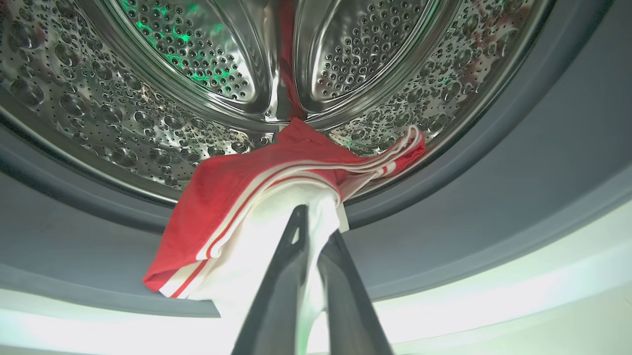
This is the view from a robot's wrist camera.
Q: Give me the range from the camera to the perforated steel drum seen at (123, 123).
A: around 316 mm
Q: Would you say the spot at (164, 106) or the spot at (146, 203) is farther from the camera?
A: the spot at (164, 106)
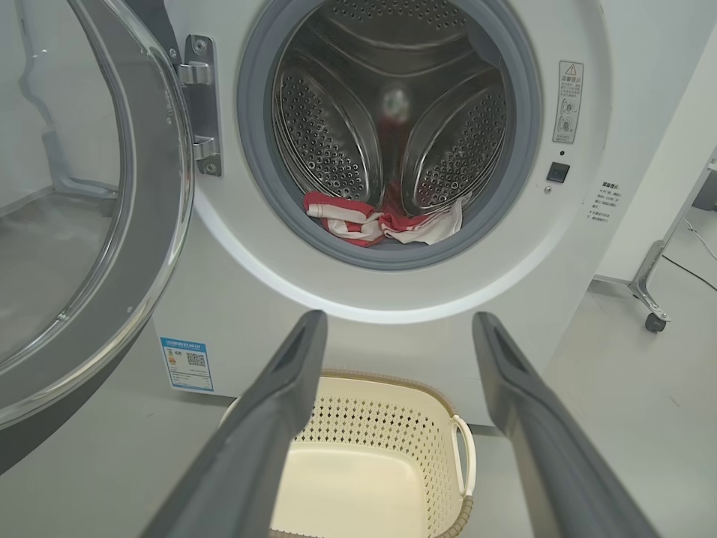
Q: Give me the range from the camera to the clothes seen at (384, 220).
A: around 496 mm
Q: Would you say the spot at (454, 365) or the spot at (241, 214) is farther from the camera?
A: the spot at (454, 365)
